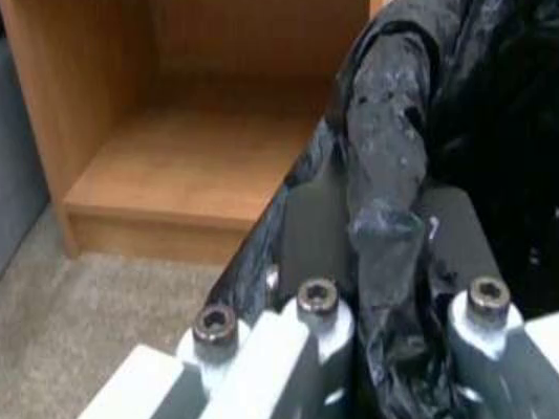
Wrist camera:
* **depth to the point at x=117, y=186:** 0.658 m.
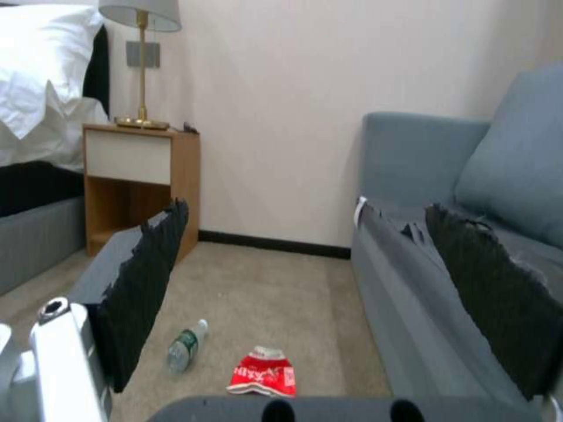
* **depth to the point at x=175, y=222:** 0.104 m.
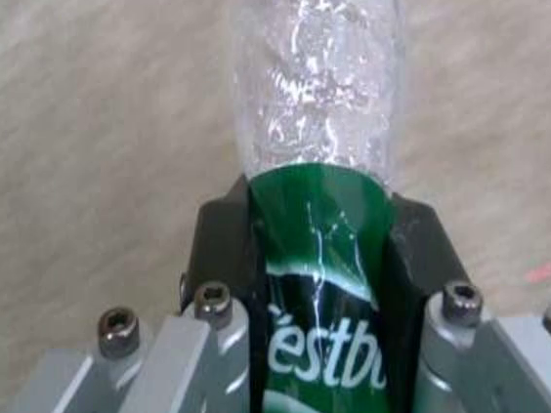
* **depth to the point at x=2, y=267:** 0.194 m.
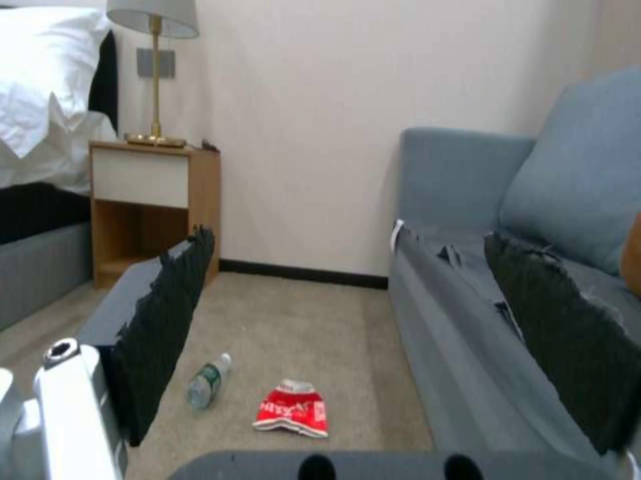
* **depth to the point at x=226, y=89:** 1.507 m.
